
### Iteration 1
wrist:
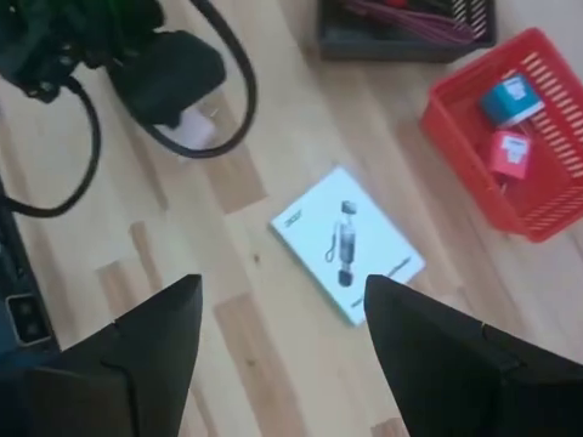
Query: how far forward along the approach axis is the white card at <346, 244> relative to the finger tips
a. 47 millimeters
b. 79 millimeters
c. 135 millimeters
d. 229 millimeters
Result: d
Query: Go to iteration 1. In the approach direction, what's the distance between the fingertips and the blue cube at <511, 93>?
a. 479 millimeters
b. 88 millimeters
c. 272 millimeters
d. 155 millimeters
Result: c

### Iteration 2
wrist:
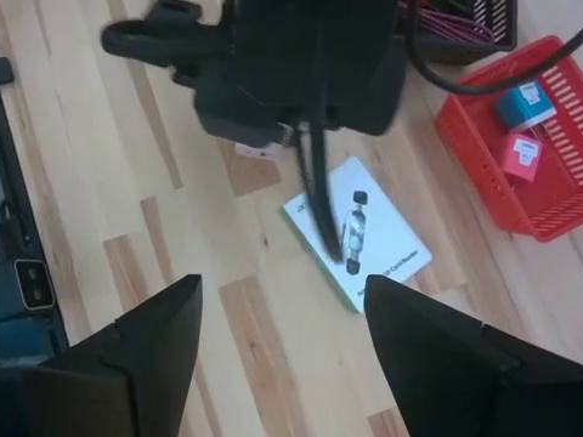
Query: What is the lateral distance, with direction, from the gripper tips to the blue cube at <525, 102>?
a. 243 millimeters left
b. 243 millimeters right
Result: b
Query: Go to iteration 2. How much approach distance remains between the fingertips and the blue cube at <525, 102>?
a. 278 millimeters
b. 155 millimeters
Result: a
